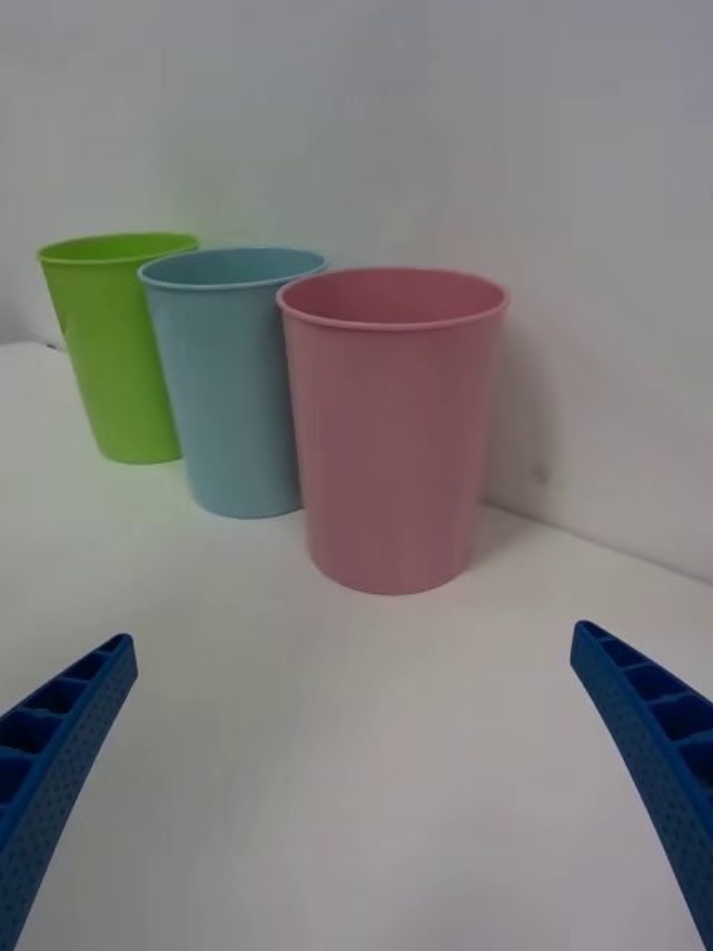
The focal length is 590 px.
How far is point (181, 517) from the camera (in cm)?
56.8
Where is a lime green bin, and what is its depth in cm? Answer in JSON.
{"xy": [100, 305], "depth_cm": 55.6}
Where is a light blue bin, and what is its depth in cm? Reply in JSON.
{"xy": [222, 338], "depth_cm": 46.3}
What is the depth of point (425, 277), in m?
0.468
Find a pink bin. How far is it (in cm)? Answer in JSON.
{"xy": [392, 401], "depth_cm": 37.6}
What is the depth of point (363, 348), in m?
0.357
